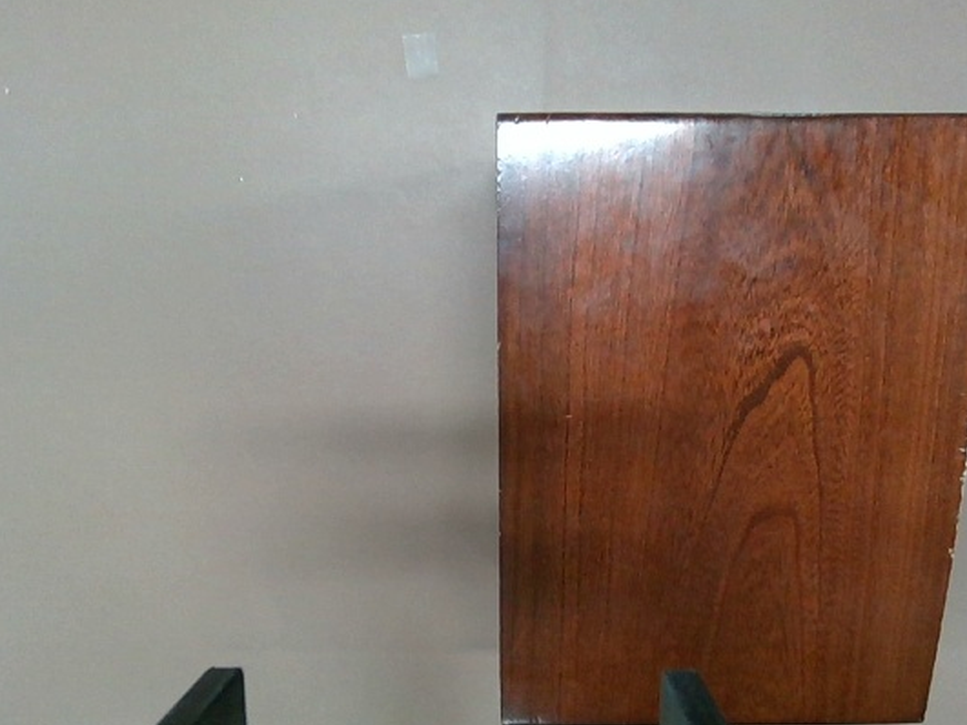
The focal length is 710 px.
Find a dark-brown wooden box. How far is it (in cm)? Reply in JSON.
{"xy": [749, 301], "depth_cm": 36.1}
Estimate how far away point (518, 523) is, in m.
0.391
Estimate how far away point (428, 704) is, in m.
0.662
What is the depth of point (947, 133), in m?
0.341
